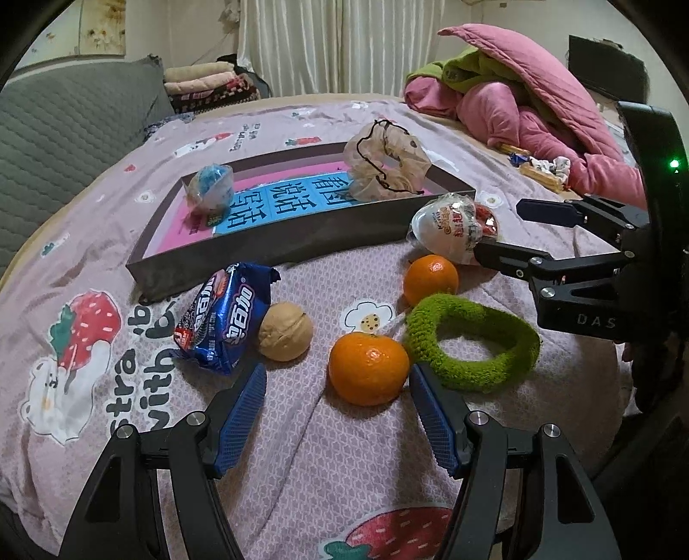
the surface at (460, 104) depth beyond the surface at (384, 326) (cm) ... 47.3
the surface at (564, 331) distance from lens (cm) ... 9.3
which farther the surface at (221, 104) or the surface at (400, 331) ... surface at (221, 104)
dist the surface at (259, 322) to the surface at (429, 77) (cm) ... 113.9
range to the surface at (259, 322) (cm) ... 13.8
